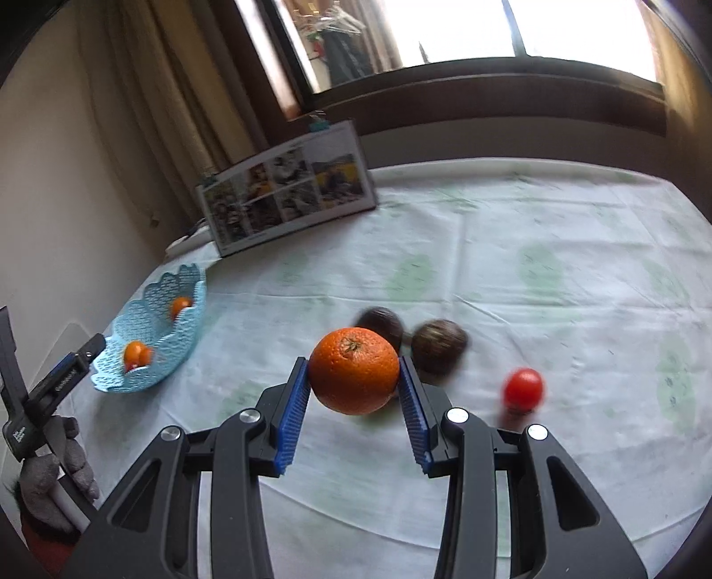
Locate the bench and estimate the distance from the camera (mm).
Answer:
(512,267), 216 mm

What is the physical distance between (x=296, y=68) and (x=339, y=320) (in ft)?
2.978

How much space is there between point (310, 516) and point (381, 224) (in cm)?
32.3

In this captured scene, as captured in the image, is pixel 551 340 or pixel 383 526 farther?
pixel 551 340

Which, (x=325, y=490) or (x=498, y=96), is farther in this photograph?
(x=498, y=96)

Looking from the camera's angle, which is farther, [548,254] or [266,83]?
[266,83]

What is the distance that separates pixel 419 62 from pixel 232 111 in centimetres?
60.3

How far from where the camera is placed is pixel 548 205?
26.5cm

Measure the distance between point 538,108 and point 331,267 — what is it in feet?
2.147

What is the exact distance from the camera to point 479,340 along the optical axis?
0.580ft

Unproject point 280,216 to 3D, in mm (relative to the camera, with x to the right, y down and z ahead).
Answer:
(-116, -122, 413)

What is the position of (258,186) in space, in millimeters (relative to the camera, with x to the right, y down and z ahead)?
(-152, -171, 395)

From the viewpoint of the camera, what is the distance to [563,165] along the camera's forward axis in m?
0.302

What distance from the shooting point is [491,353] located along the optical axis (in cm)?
16.6

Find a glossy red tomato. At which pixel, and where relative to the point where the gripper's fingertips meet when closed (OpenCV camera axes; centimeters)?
(524, 389), offset (9.1, 1.5, -0.9)

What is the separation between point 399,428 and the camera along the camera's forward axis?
15.1 centimetres

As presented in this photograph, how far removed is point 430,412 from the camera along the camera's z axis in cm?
7.9

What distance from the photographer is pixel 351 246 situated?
32.8 centimetres

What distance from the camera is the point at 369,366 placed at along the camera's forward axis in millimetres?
103
